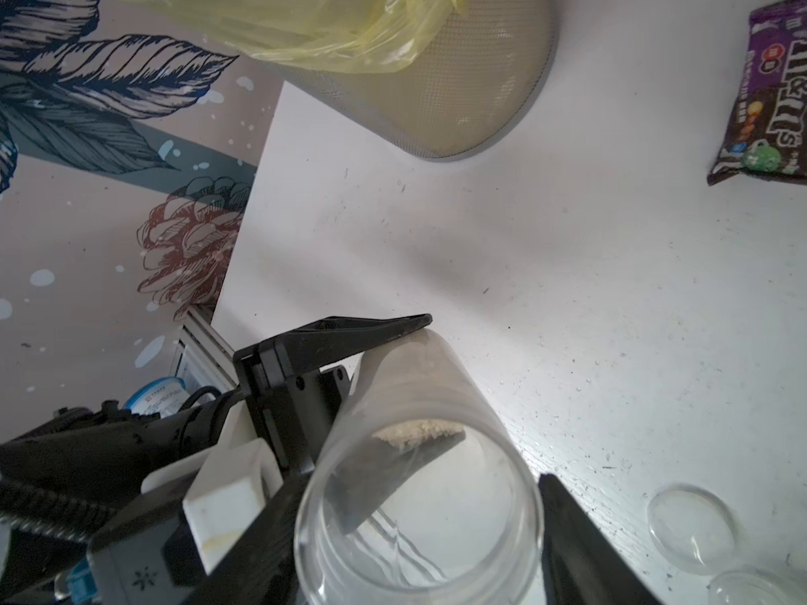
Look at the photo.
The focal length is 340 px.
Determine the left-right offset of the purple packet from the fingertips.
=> 265 mm right.
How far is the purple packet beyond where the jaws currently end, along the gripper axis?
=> Around 233 mm forward.
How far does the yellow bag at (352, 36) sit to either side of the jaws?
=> 39 mm left to line up with the yellow bag.
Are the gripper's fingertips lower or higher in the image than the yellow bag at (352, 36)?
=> The gripper's fingertips are lower in the image.
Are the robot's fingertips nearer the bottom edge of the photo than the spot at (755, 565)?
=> No.
